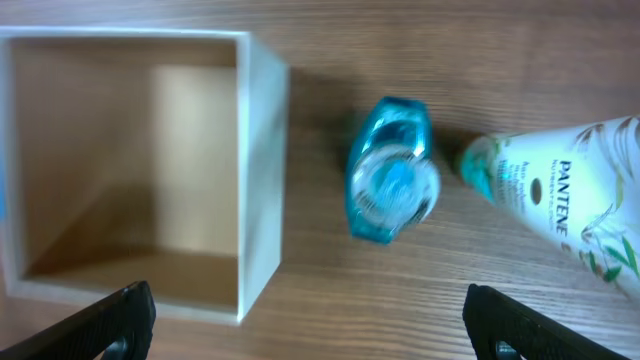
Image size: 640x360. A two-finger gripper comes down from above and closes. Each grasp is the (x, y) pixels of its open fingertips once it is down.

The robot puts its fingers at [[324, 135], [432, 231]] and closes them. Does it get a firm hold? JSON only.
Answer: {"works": true}

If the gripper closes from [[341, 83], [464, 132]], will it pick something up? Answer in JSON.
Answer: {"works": true}

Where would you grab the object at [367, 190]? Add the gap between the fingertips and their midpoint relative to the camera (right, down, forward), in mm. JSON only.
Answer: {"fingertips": [[329, 169], [450, 171]], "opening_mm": 70, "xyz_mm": [42, -5, 191]}

